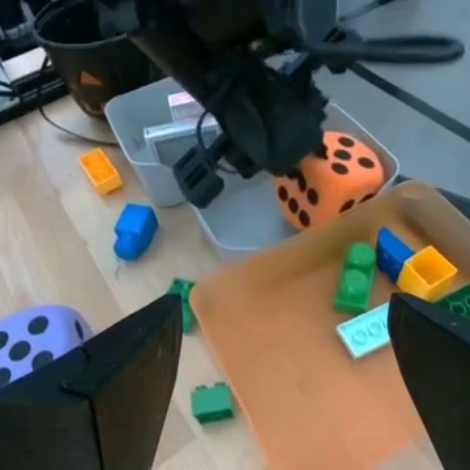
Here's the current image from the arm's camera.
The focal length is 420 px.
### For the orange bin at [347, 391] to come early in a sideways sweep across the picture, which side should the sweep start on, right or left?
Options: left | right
right

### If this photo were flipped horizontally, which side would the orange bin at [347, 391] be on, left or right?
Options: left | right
left

